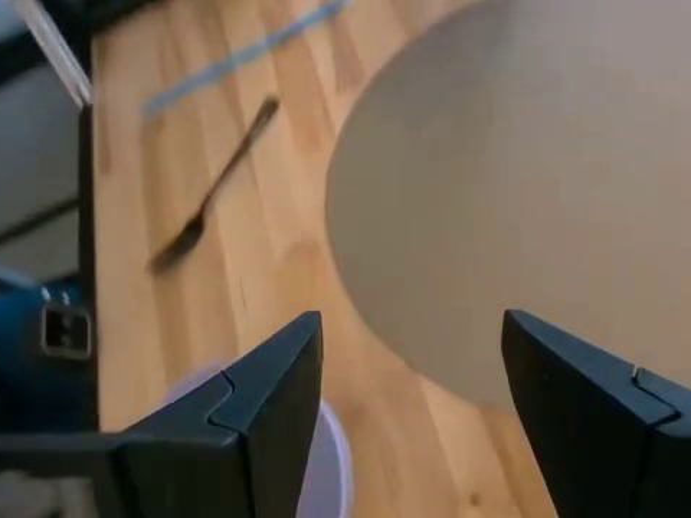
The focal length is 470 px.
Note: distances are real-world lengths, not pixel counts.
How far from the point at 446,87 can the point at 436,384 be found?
254 mm

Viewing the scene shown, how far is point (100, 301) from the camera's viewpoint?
46.1 centimetres

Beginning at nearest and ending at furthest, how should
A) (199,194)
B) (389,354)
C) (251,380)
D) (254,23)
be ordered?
(251,380), (389,354), (199,194), (254,23)

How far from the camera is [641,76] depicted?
0.341 meters

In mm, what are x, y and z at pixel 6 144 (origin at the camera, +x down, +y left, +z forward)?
(-146, 430, 621)

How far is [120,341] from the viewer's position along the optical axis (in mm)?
435

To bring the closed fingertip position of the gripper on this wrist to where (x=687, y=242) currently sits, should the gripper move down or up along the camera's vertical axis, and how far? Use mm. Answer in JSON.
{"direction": "up", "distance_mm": 28}

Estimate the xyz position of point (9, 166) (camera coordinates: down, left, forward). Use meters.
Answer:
(-0.115, 0.413, 0.602)

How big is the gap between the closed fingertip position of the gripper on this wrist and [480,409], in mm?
223

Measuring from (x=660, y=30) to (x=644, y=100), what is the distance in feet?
0.220

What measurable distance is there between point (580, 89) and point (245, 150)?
30.5cm

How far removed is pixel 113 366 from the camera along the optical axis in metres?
0.428

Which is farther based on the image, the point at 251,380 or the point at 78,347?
the point at 78,347

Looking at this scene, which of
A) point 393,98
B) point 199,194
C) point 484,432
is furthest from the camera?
point 199,194

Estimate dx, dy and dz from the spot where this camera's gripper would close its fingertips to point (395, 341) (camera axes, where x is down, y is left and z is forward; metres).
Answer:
(0.043, -0.018, 0.232)

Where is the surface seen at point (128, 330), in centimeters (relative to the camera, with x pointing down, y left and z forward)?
(6.4, 19.4, 43.6)

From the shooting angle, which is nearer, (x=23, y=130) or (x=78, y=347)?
(x=78, y=347)

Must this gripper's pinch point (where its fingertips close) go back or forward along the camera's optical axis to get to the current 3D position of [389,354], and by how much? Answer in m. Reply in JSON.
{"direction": "forward", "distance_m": 0.231}

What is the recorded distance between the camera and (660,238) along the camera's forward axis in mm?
297

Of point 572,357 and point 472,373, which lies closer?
point 572,357

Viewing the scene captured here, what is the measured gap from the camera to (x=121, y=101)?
0.565 meters

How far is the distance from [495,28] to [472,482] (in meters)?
0.372

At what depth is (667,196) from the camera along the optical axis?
304 mm

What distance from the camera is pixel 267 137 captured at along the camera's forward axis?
46.1 cm

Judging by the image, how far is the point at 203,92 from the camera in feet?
1.701

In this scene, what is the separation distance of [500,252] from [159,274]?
30.8 cm

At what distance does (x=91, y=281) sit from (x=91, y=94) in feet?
0.856
